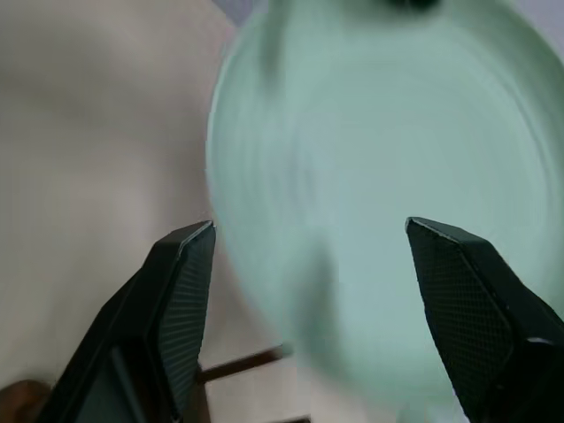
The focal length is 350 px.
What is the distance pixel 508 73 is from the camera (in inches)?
7.18

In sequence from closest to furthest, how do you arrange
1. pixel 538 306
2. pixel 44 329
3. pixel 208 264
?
pixel 538 306, pixel 208 264, pixel 44 329

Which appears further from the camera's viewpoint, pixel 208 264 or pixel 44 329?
pixel 44 329

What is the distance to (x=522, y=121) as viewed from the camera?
183mm

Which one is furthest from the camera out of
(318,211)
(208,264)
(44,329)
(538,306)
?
(44,329)

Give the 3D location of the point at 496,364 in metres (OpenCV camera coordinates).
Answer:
(0.039, 0.028, 0.063)

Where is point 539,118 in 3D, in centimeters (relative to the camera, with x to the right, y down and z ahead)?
(13.7, -5.0, 18.5)

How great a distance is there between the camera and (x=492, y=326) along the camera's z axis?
63mm

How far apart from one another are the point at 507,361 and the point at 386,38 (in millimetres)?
150

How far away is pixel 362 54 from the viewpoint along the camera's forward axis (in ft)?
0.530

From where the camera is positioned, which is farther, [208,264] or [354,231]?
[354,231]

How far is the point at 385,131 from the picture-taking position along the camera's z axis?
0.167 m

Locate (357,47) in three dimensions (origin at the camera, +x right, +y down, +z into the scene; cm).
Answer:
(3.5, -7.6, 16.0)

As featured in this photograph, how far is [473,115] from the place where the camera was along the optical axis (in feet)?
0.597

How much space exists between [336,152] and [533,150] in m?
0.112

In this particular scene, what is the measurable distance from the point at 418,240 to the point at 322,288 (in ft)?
0.143

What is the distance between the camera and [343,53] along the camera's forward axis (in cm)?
15.9

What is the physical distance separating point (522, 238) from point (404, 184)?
0.233ft

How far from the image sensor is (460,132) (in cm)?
17.8

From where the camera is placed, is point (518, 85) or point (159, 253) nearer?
point (159, 253)

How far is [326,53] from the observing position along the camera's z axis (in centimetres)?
15.6

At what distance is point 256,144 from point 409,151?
76 millimetres

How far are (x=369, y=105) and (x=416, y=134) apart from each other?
0.028 meters
